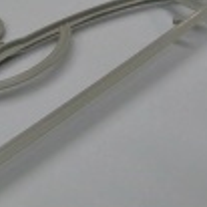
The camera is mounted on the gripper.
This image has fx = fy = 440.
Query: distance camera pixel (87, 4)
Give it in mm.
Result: around 419 mm
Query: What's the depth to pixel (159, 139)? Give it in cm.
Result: around 29.0 cm
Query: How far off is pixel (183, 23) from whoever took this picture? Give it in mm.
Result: around 359 mm
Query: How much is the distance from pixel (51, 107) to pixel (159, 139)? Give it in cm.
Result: around 8.0 cm
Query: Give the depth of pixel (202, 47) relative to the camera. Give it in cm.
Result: around 36.6 cm
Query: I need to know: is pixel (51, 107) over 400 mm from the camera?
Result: no
